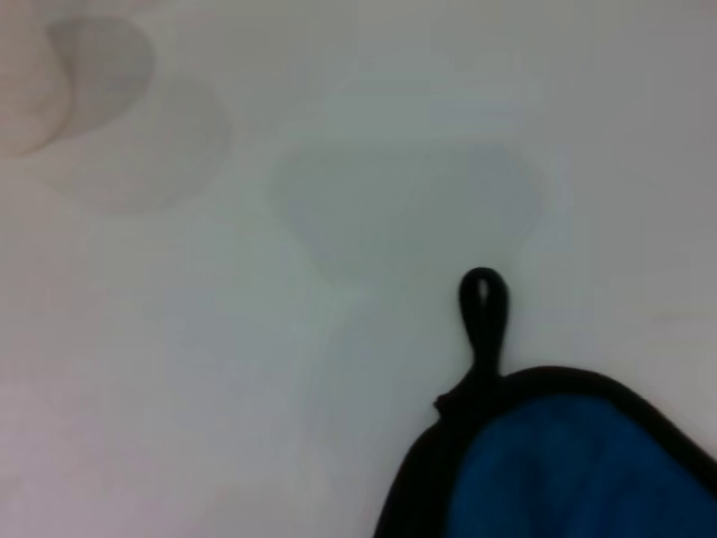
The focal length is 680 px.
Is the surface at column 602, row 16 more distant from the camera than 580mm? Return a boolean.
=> false
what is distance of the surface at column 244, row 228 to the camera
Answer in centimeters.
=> 24.0cm
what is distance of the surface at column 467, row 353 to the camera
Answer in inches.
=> 8.4in
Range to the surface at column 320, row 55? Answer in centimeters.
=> 27.6cm
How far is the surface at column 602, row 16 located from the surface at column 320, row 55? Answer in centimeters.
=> 11.4cm
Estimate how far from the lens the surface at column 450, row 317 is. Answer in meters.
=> 0.219m
